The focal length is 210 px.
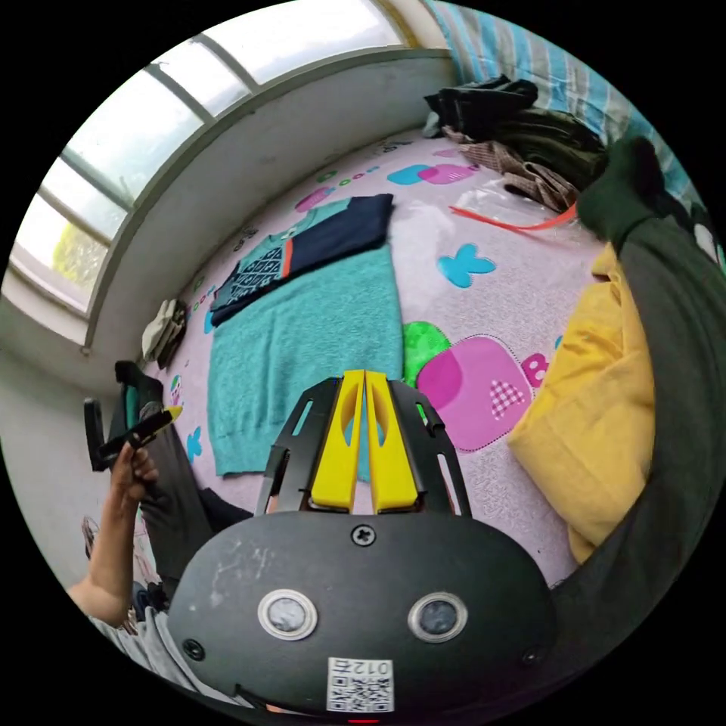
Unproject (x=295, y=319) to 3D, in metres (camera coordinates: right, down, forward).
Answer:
(-0.140, -0.102, 0.402)

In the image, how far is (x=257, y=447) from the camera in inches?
13.59

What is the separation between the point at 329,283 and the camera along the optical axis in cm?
39.6

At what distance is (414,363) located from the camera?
296 mm

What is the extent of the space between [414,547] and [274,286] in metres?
0.54

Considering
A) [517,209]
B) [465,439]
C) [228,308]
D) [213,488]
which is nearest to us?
[465,439]

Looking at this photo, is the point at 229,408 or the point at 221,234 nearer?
the point at 229,408

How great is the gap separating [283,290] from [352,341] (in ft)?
0.80

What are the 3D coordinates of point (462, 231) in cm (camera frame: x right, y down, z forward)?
(18.7, -26.7, 33.2)

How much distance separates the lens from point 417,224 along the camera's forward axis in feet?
1.24

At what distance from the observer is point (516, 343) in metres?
0.25

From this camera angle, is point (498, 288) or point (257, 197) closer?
point (498, 288)

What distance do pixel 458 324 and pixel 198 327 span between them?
2.693 ft

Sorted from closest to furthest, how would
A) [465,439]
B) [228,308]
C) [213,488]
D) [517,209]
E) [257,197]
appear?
[465,439] → [517,209] → [213,488] → [228,308] → [257,197]

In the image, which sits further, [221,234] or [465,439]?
[221,234]

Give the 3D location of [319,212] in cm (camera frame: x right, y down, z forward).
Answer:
(-13.1, -45.2, 50.2)

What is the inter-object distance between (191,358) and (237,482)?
1.576ft

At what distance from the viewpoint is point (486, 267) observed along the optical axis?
11.59 inches

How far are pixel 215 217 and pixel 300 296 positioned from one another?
83.1cm

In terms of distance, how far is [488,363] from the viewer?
10.09 inches

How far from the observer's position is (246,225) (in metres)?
0.77

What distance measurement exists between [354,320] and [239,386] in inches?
11.34

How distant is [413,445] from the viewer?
0.08 meters
